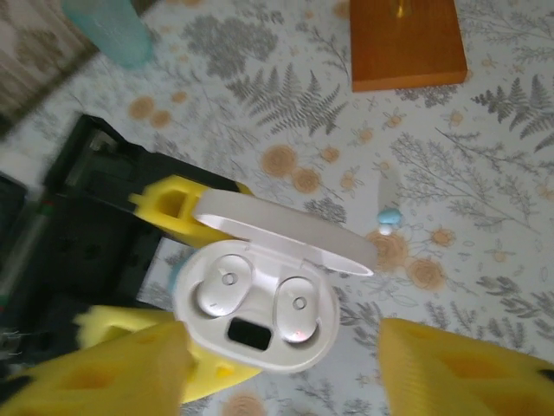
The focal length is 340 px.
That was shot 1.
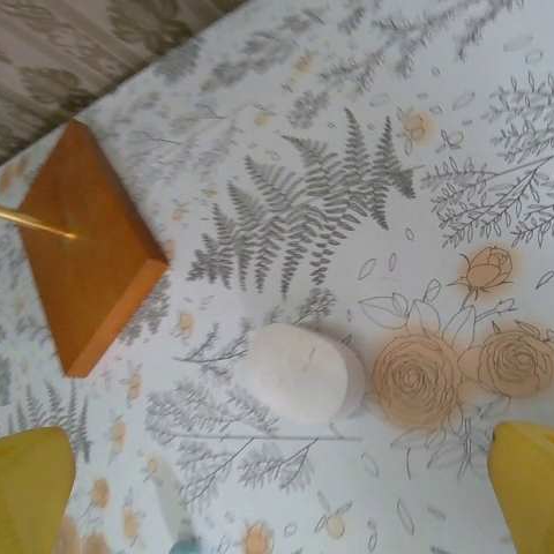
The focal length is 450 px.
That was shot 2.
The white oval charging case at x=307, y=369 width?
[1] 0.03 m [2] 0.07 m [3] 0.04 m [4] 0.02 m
3
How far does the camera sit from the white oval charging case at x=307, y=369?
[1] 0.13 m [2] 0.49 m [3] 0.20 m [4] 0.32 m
3
